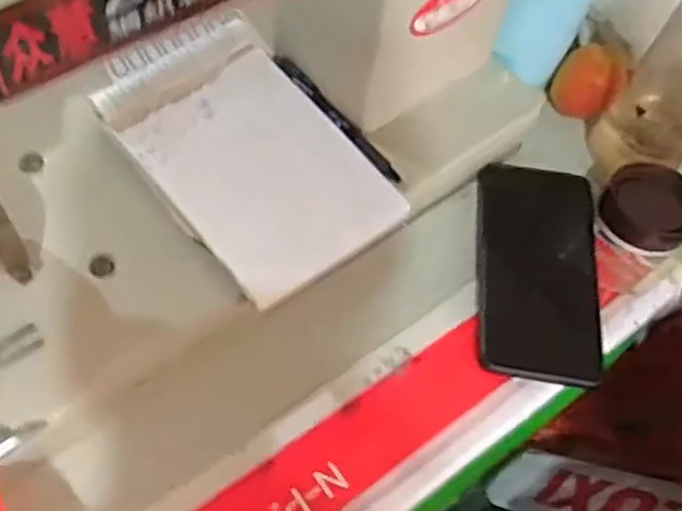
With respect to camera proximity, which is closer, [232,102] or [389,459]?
[389,459]

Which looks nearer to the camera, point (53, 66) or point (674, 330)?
point (53, 66)

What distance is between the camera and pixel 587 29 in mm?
606

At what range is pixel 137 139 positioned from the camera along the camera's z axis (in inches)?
18.48

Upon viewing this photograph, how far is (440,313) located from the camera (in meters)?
0.507

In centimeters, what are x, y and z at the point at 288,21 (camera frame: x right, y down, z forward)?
(-4.0, -17.2, 52.0)

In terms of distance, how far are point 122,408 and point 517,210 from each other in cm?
42.6

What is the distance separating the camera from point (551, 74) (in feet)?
1.977

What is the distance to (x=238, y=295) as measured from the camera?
433 millimetres

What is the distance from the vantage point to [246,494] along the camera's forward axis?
0.426 m

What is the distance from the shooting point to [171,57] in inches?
19.55

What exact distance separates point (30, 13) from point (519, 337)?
1.825 ft

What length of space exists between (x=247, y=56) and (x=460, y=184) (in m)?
0.185

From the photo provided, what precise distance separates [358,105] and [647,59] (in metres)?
0.202

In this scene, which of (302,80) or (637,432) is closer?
(302,80)

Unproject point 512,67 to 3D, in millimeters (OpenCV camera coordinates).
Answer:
(133, -150, 593)

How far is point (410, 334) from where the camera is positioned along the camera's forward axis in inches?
19.55

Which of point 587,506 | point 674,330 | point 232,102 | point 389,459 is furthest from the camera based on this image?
point 674,330

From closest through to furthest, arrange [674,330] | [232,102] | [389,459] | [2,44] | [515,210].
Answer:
[2,44]
[389,459]
[232,102]
[515,210]
[674,330]

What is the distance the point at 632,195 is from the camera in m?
0.537

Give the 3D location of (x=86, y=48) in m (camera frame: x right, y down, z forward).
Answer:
(-0.109, -0.089, 0.288)

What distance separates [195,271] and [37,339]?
0.105 metres

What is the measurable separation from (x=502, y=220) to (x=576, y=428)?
0.656 meters
